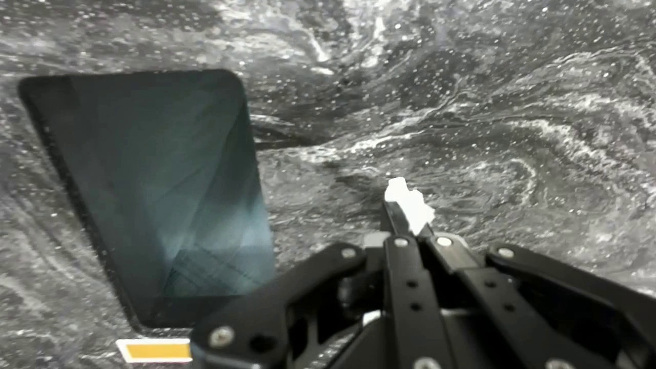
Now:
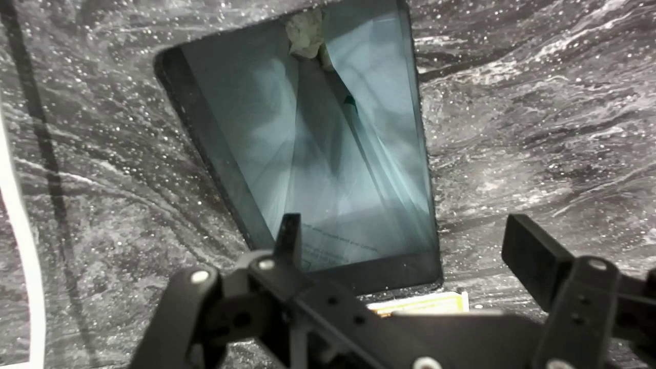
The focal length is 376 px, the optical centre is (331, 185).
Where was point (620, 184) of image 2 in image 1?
hidden
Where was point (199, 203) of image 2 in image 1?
[53, 215]
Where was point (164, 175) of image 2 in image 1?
[20, 183]
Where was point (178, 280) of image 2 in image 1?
on the gripper
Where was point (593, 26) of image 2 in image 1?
[395, 135]
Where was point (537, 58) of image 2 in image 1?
[353, 150]
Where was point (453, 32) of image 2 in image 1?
[282, 115]
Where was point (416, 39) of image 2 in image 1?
[251, 114]
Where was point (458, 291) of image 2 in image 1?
hidden
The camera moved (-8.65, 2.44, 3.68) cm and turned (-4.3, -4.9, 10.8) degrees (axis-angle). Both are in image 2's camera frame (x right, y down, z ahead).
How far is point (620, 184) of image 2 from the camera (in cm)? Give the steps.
Same point in image 1: hidden, so can't triangulate
Depth by eye ≈ 26.3 cm
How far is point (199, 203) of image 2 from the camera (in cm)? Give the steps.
Same point in image 1: (53, 215)
Lens distortion: small
With the camera's turn undone = (53, 215) rotated by (4.3, 4.9, -10.8) degrees = (109, 231)
Shift in x = 109 - 199 = -90 px
Pixels from centre = 109 - 331 = -222 px
Depth = (focal length * move right - pixels from centre * move ahead) / shift = (376 * (-8.65) - (-222) * 3.68) / (-90) = (-3252.4 - (-816.96)) / (-90) = -2435.44 / (-90) = 27.1 cm
